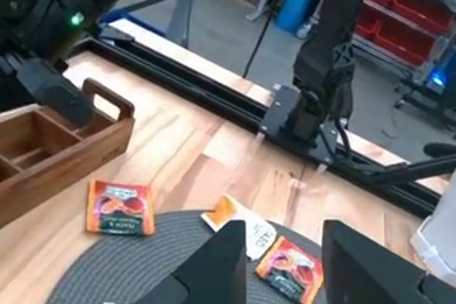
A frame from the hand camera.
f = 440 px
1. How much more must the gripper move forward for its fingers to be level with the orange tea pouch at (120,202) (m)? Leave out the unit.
0.321
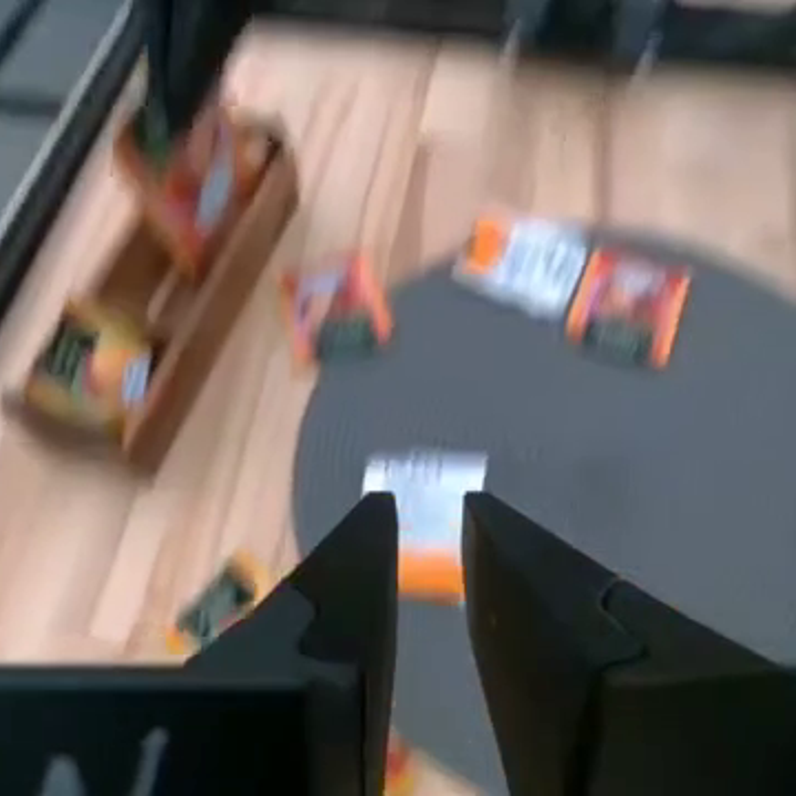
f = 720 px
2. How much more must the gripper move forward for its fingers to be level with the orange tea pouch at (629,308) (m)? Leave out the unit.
0.363
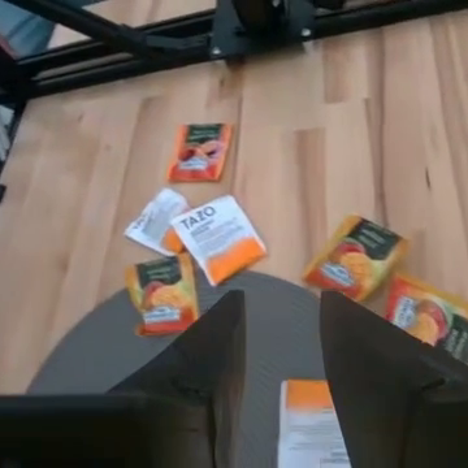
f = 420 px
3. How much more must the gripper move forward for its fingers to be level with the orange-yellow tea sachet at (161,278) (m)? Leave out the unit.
0.265
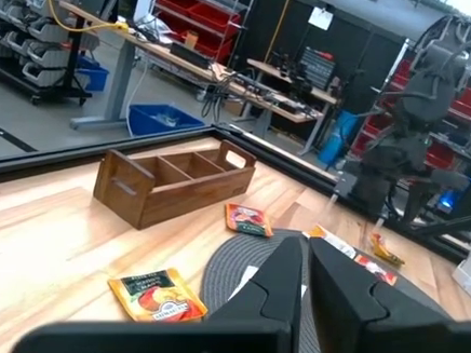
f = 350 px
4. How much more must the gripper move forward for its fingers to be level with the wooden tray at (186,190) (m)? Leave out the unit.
0.311
